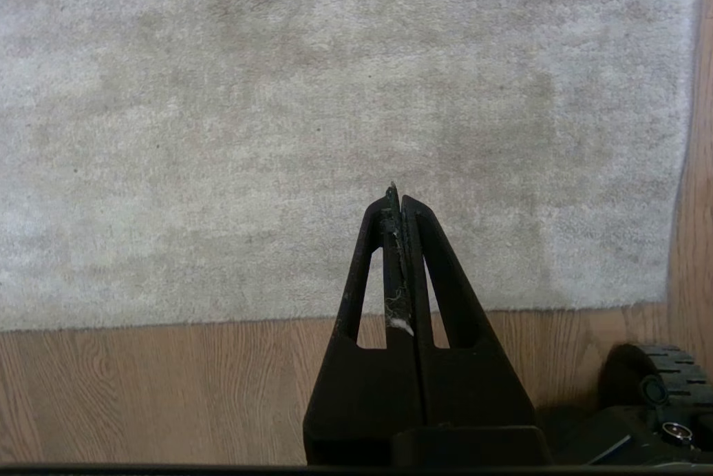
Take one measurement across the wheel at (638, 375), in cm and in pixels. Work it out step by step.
True size: about 12.9 cm
Edges: (600, 376), (705, 374)
Apparent size = sqrt((705 - 600)^2 + (376 - 374)^2) = 105 px
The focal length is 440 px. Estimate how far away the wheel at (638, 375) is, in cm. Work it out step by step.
Distance = focal length * true size / apparent size = 440 * 12.9 / 105 = 54.1 cm
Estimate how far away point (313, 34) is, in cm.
51.2
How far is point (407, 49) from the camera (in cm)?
51.2
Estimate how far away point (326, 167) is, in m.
0.545
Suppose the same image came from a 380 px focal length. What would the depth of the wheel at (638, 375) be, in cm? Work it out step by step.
Distance = focal length * true size / apparent size = 380 * 12.9 / 105 = 46.7 cm
